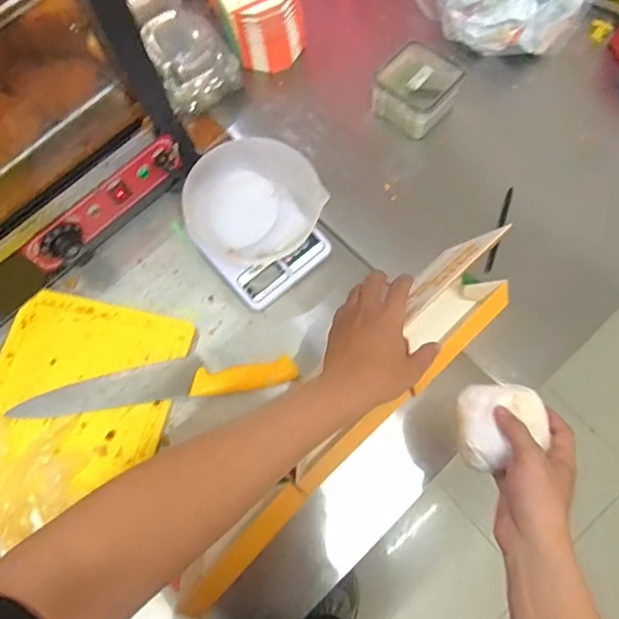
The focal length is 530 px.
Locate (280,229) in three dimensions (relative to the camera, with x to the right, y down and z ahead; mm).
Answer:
(-39, -107, 715)

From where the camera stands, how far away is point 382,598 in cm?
126.7

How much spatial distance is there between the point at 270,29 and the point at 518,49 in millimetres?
368

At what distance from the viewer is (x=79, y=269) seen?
0.74 meters

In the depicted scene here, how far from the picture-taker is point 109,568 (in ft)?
1.01

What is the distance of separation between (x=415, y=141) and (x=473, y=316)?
29.6 centimetres

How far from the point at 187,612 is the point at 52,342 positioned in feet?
1.23

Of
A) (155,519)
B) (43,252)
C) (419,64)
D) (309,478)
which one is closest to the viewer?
(155,519)

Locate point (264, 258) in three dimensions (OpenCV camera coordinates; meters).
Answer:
(-0.060, -0.067, 0.703)

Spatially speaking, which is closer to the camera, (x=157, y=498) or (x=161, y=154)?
(x=157, y=498)

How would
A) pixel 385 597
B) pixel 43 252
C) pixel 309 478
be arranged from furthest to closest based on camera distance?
pixel 385 597 → pixel 43 252 → pixel 309 478

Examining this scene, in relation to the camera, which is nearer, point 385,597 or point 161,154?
point 161,154

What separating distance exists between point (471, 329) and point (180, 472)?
0.43 meters

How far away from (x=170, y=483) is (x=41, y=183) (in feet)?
1.51

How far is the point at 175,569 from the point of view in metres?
0.34

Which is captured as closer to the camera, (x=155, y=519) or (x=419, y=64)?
(x=155, y=519)

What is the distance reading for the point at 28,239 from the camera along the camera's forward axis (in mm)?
638

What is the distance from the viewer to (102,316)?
707 millimetres

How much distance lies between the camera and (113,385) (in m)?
0.67

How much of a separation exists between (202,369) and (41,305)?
0.24m

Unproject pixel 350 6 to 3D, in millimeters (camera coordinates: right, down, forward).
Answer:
(75, -553, 967)

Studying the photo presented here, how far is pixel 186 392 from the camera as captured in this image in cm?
66.7

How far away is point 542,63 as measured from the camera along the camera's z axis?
2.683ft
